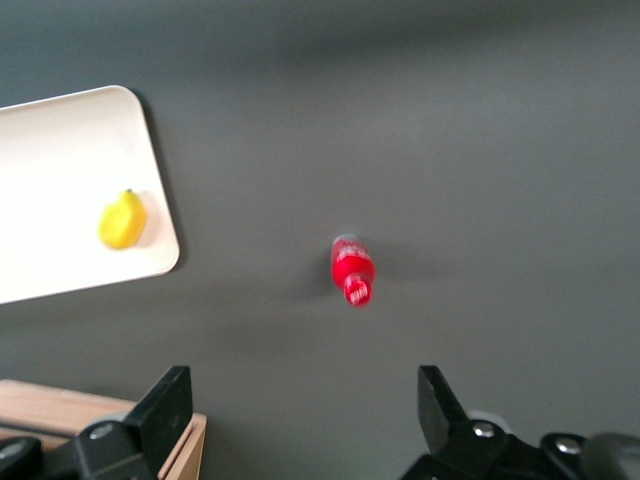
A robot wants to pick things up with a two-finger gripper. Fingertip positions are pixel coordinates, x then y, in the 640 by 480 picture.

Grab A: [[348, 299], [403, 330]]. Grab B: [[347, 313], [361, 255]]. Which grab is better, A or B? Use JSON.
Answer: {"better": "B", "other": "finger_hits_object"}

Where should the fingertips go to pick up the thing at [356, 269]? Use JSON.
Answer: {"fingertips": [[325, 272], [384, 299]]}

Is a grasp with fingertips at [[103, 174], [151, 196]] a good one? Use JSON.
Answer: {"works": false, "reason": "slips"}

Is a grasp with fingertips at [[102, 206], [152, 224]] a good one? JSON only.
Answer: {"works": true}

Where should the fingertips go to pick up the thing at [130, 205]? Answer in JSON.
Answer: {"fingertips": [[97, 216], [152, 233]]}

